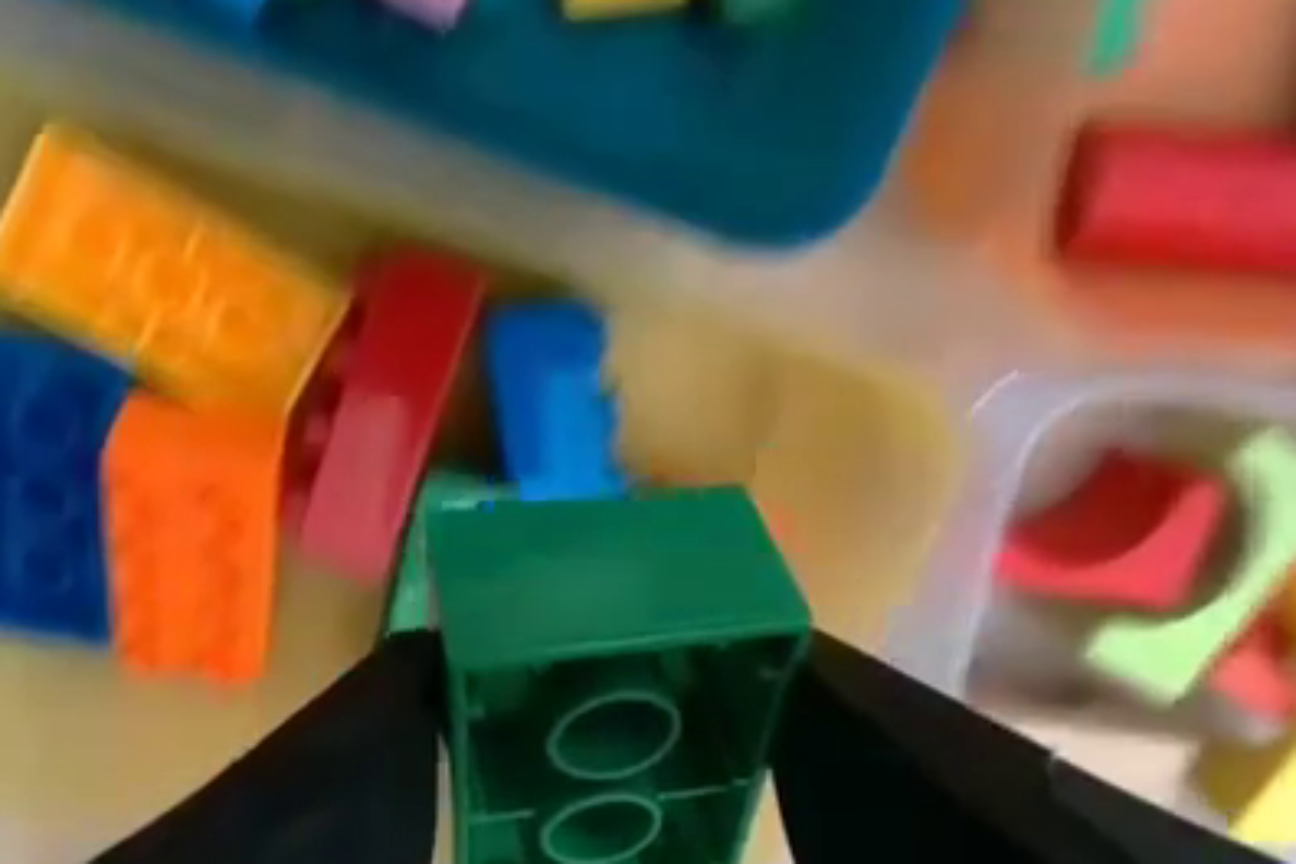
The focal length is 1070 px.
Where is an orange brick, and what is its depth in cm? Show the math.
Pixel: (119, 263)
Endpoints: (7, 200), (313, 362)
Size in pixels = sqrt((313 - 7)^2 + (362 - 200)^2) = 346 px
True size: about 6.3 cm
Distance = focal length * true size / size in pixels = 1070 * 6.3 / 346 = 19.5 cm
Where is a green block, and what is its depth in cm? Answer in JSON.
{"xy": [630, 623], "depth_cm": 9.1}
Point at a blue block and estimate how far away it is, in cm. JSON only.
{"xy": [47, 394], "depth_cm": 21.0}
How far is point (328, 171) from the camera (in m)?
0.220
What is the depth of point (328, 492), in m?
0.214
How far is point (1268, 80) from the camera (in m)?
0.221
